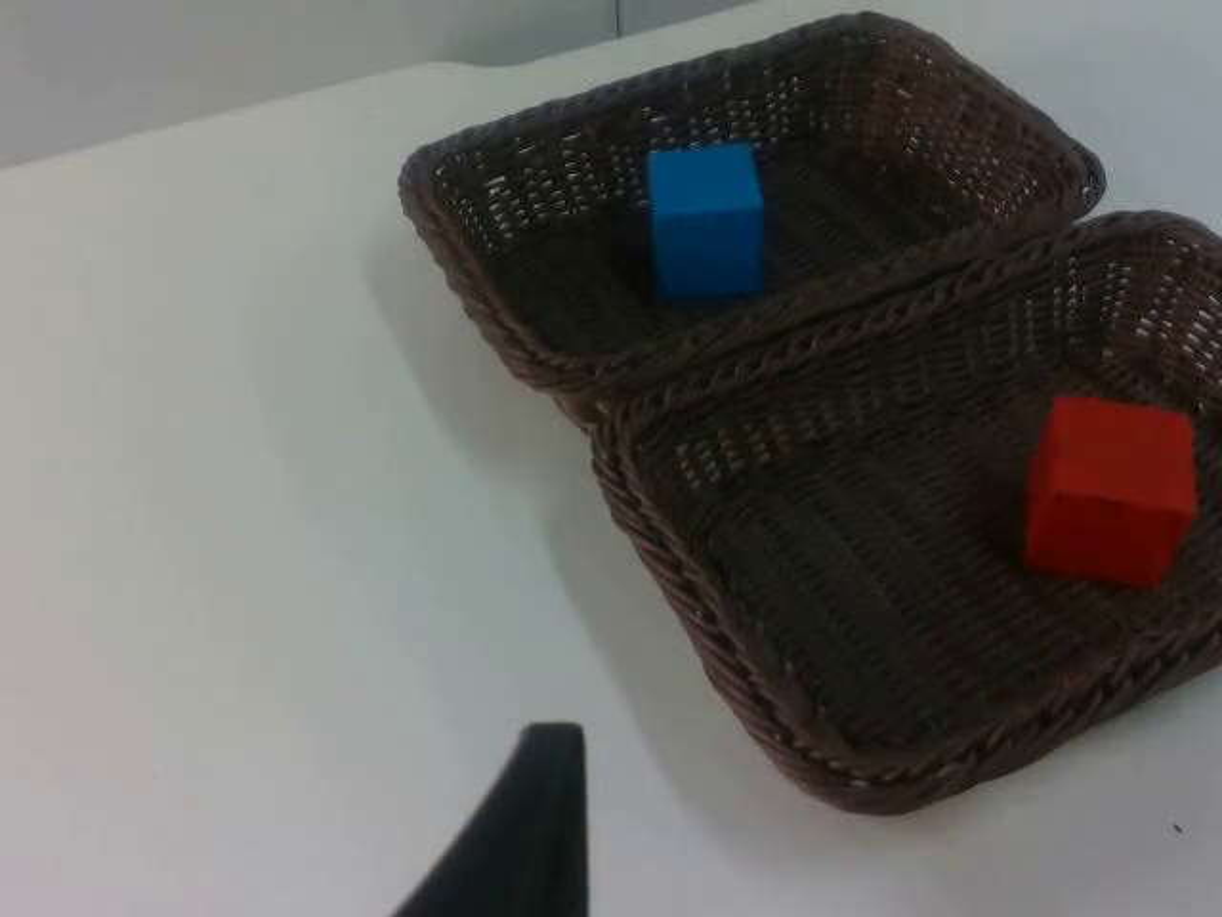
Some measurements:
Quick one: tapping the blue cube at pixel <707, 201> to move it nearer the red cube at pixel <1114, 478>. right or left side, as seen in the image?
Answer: left
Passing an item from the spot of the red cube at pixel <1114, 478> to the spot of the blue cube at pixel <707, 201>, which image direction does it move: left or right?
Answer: left
